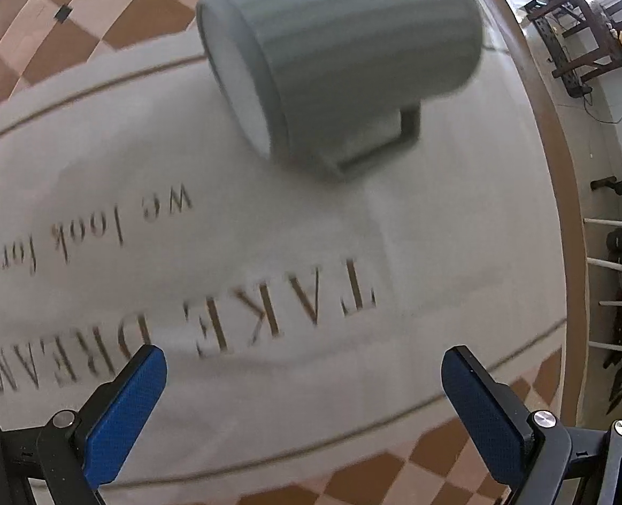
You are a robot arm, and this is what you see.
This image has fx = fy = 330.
Estimate depth: pixel (302,378). Reply in plain English.
Answer: The camera sees pixel (302,378) at a depth of 16.7 centimetres.
From the camera, how far is pixel (136,78)? Reply in plain English.
Answer: Pixel (136,78) sits 14.3 centimetres from the camera.
Estimate the camera's range to pixel (114,273). Reply in plain English.
Answer: Pixel (114,273) appears at a camera distance of 14.5 centimetres.
In this picture, how far from the camera is pixel (374,426)? Reply in plain English.
Answer: In camera coordinates, pixel (374,426) has a depth of 17.8 centimetres.
For this image, is the camera closer to pixel (532,266) or not, when compared with pixel (181,156)? Reply YES or NO.
Answer: NO.
Could you work out the distance between pixel (532,266) and pixel (136,78)? Reply in plain English.
Answer: Going straight from pixel (532,266) to pixel (136,78) covers 28.6 centimetres.
Looking at this photo, what's the depth of pixel (211,131)? Reply in plain English.
Answer: In camera coordinates, pixel (211,131) has a depth of 15.4 centimetres.
